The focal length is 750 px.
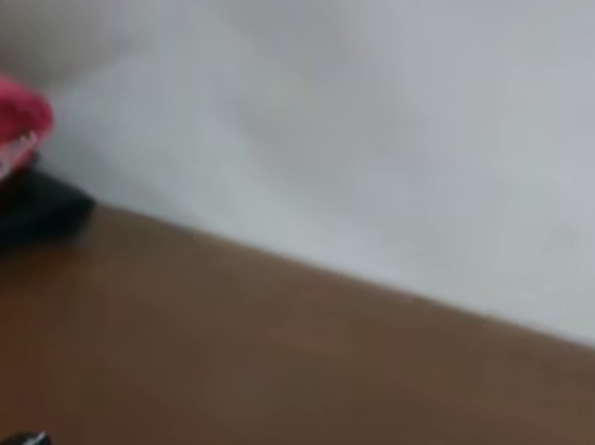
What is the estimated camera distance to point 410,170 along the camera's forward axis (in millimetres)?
647

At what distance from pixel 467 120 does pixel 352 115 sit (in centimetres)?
10.5

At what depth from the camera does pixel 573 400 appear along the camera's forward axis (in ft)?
1.75

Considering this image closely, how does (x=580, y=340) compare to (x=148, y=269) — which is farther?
(x=148, y=269)

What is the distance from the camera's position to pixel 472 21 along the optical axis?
1.917 feet

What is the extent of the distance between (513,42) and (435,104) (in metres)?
0.08

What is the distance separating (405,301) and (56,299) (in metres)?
0.29

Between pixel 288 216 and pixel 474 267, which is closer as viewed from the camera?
pixel 474 267

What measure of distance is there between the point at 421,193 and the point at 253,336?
0.19 metres

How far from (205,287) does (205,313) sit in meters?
0.04

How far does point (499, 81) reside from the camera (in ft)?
1.93

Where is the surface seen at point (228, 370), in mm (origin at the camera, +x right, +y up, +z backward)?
(-45, -103, -536)

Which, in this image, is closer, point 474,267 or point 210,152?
point 474,267

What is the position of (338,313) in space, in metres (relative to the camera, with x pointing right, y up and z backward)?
(0.037, -0.076, -0.633)

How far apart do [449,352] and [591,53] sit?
259mm

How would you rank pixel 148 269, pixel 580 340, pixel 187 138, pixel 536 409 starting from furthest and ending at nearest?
pixel 187 138 > pixel 148 269 > pixel 580 340 > pixel 536 409

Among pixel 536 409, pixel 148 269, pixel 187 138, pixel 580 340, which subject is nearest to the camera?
pixel 536 409

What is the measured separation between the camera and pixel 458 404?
51.6 centimetres

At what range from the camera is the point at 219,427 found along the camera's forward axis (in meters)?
0.47

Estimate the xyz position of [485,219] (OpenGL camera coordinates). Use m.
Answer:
(0.163, 0.003, -0.627)

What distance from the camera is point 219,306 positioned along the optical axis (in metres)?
0.62

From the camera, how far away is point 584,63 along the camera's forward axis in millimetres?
552

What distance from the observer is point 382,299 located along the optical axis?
663 millimetres
